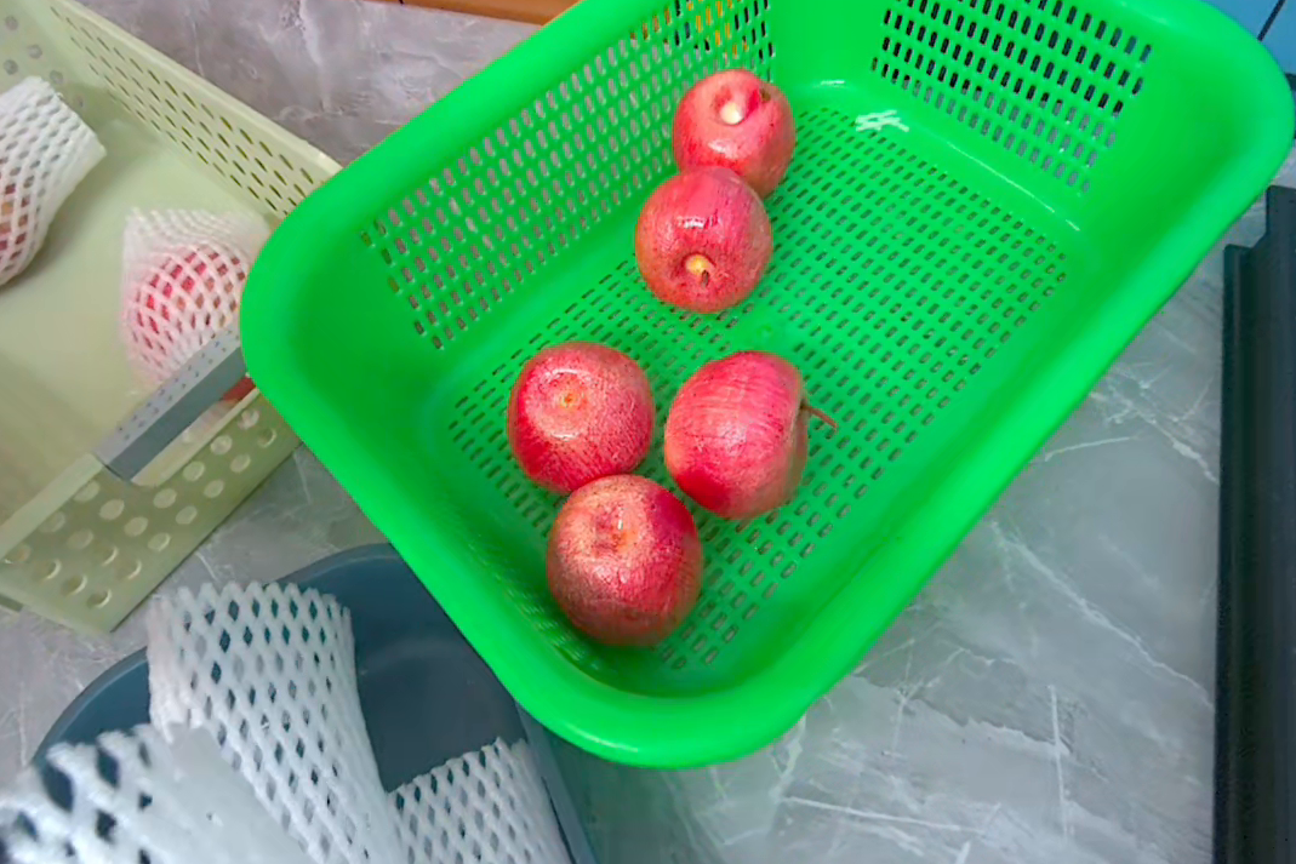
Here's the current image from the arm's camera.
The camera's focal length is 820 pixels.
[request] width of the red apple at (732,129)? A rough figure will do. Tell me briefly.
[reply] Measured across, the red apple at (732,129) comes to 0.06 metres.
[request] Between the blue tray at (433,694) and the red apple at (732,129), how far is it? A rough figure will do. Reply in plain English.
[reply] Straight-line distance, the red apple at (732,129) to the blue tray at (433,694): 0.27 metres.
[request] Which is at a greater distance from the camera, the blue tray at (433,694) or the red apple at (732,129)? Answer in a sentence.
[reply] Of the blue tray at (433,694) and the red apple at (732,129), the more remote from the camera is the red apple.
